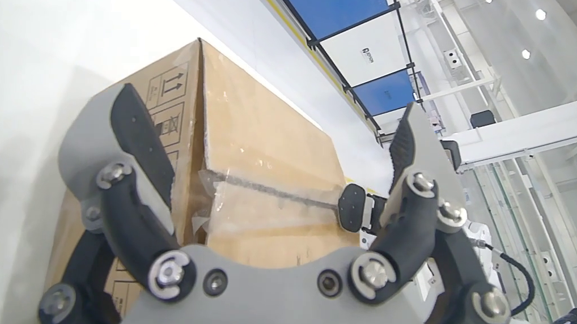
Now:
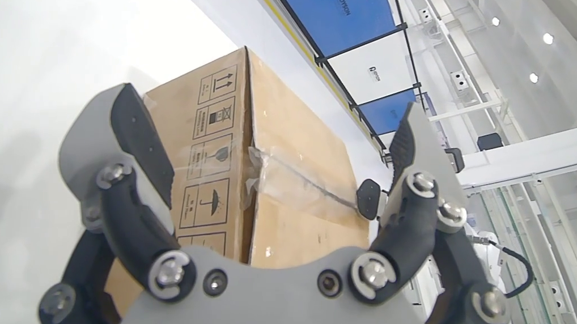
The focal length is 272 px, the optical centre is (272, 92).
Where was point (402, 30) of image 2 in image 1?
[395, 9]
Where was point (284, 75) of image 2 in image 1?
[275, 59]
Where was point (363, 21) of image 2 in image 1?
[354, 2]
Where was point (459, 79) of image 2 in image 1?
[452, 57]
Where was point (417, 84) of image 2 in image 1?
[410, 64]
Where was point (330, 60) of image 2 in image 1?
[322, 43]
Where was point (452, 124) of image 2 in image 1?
[445, 102]
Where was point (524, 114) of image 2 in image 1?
[516, 91]
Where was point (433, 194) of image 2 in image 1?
on the gripper
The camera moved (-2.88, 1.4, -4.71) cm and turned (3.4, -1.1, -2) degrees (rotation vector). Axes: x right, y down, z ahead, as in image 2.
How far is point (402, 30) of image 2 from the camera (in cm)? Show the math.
Same point in image 1: (395, 9)
Lens distortion: small
With the camera's turn undone = (395, 9) rotated by (-3.4, 1.1, 2) degrees = (402, 30)
Shift in x = 402 - 402 = 0 px, too small to triangulate
Estimated depth: about 317.1 cm
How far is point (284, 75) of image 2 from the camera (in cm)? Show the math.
Same point in image 1: (275, 59)
Lens distortion: small
With the camera's turn undone = (275, 59) rotated by (-3.4, 1.1, 2) degrees = (281, 75)
Shift in x = 281 - 284 = -3 px, too small to triangulate
Estimated depth: about 252.1 cm
